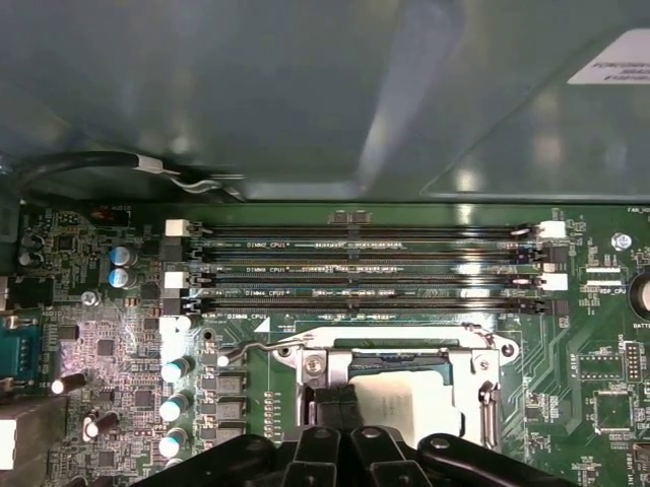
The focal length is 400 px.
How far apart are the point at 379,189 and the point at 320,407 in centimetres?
8.6

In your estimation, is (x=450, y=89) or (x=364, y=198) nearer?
(x=450, y=89)

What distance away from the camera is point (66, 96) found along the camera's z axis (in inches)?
3.44

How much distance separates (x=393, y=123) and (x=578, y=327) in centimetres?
13.5

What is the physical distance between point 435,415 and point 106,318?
0.141 meters

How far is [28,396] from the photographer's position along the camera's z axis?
160mm

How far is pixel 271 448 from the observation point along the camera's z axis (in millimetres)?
102

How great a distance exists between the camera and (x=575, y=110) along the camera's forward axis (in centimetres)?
8.6

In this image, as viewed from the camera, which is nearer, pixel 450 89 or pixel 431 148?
pixel 450 89

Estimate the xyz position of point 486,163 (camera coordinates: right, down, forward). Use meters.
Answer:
(0.051, -0.026, 0.125)

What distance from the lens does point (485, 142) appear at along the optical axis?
10.7 cm

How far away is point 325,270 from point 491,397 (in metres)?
0.085

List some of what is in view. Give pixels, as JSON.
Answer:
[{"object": "thin wire locking lever", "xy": [247, 346]}]

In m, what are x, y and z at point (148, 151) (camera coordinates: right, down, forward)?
(-0.054, -0.030, 0.125)

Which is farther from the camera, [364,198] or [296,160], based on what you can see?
[364,198]

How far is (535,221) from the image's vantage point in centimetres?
17.3

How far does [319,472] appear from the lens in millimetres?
86

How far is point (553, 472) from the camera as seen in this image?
0.166 meters
